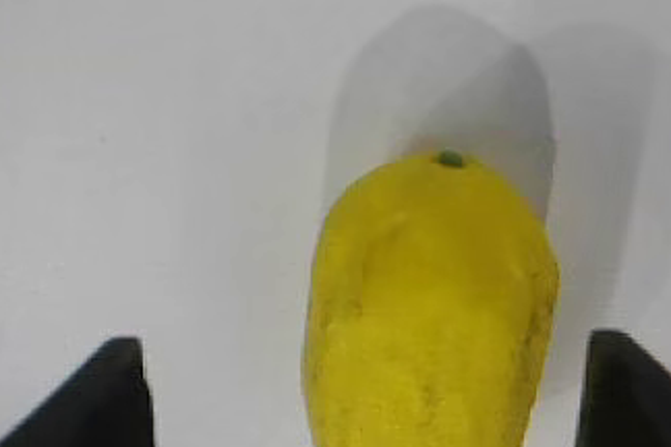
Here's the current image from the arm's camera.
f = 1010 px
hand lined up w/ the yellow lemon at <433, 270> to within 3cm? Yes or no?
Yes.
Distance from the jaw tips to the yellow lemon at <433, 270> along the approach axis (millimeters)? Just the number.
43
